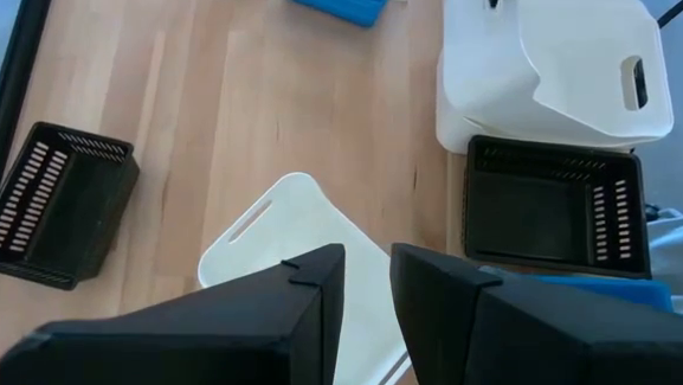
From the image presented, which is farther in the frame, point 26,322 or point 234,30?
point 234,30

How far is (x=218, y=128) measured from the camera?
462mm

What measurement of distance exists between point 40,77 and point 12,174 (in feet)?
0.530

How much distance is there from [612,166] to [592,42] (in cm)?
12.8

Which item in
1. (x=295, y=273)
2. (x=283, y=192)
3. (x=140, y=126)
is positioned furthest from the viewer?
(x=140, y=126)

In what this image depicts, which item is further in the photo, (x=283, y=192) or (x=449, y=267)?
(x=283, y=192)

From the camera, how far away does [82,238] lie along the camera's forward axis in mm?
411

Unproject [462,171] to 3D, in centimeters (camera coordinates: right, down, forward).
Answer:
(14.4, -2.5, 46.3)

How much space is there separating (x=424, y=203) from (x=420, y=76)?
0.564 feet

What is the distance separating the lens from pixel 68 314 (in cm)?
38.5

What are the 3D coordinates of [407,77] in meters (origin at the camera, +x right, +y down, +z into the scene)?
(0.086, -0.149, 0.500)

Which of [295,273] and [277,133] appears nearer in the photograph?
[295,273]

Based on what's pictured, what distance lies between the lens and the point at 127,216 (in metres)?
0.422

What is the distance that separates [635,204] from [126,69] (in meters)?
0.591

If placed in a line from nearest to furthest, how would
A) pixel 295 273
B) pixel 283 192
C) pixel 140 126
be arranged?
1. pixel 295 273
2. pixel 283 192
3. pixel 140 126

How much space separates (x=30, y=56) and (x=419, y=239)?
0.525 meters

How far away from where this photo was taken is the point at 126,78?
18.68 inches

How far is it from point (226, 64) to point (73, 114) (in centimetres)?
19.3

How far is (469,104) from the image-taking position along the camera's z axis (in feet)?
1.154

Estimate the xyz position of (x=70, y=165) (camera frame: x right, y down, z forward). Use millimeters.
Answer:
(-311, -31, 430)

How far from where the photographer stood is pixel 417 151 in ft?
1.540

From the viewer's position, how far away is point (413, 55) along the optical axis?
512 millimetres

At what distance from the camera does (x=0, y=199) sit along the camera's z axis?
1.208ft
